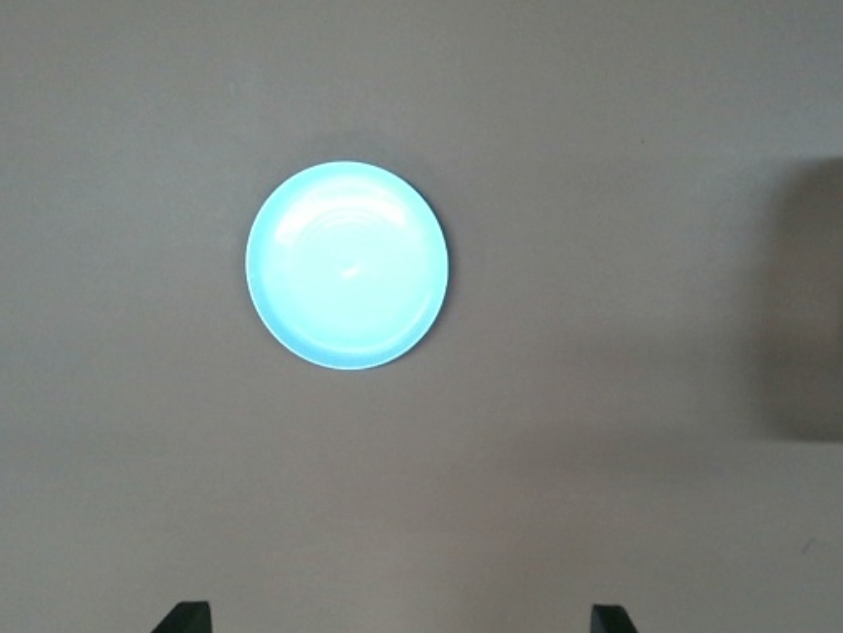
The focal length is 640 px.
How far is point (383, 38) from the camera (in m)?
0.556
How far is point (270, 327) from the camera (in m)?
0.594
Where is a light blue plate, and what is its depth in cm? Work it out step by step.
Location: (345, 259)
Endpoints: (255, 219), (437, 311)
Apparent span = sqrt((437 - 255)^2 + (311 - 219)^2) = 204 px
True span: about 18.4 cm
Depth = focal length * true span / apparent span = 640 * 18.4 / 204 = 57.7 cm
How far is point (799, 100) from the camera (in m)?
0.548
